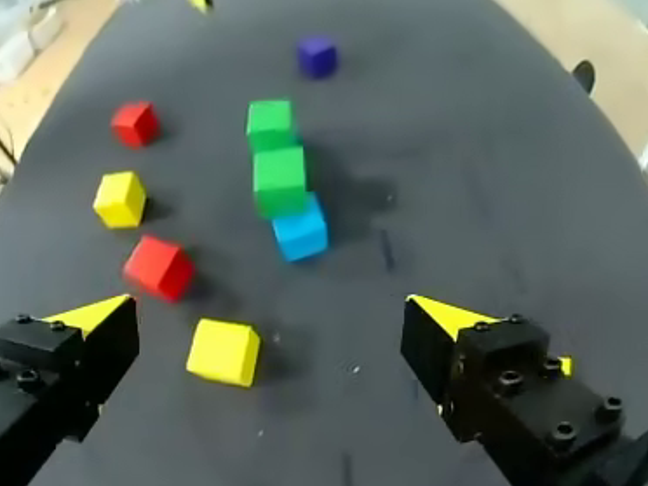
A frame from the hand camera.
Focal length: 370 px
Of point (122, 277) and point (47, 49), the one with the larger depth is point (47, 49).
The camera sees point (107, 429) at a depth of 0.186 metres.
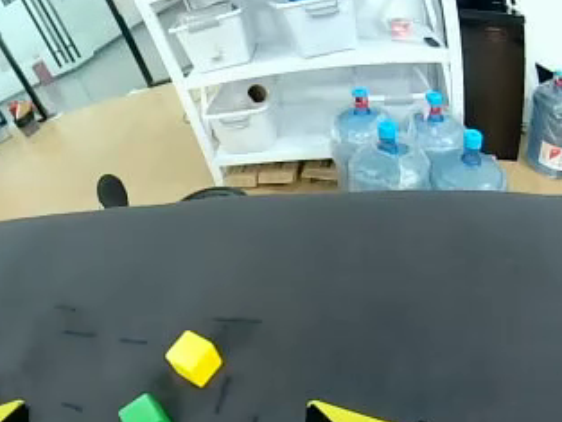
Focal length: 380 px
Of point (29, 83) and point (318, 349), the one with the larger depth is point (29, 83).
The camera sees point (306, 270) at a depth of 0.370 metres.
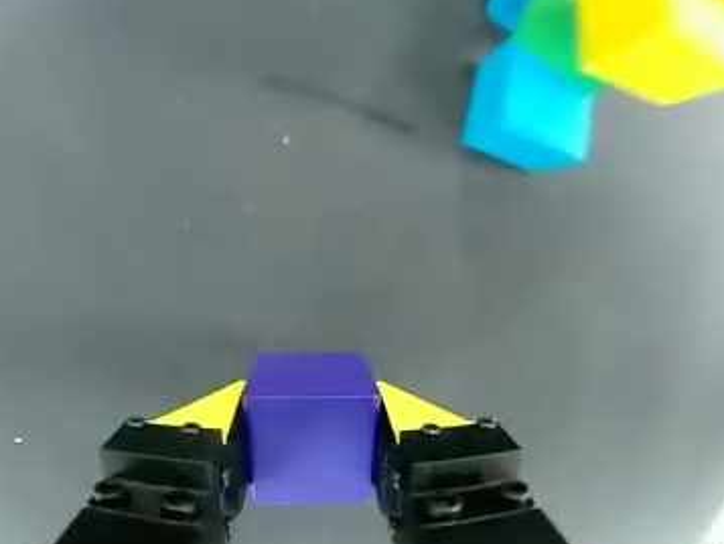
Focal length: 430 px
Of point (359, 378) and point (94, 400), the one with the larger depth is point (94, 400).
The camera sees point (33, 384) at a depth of 0.127 metres.
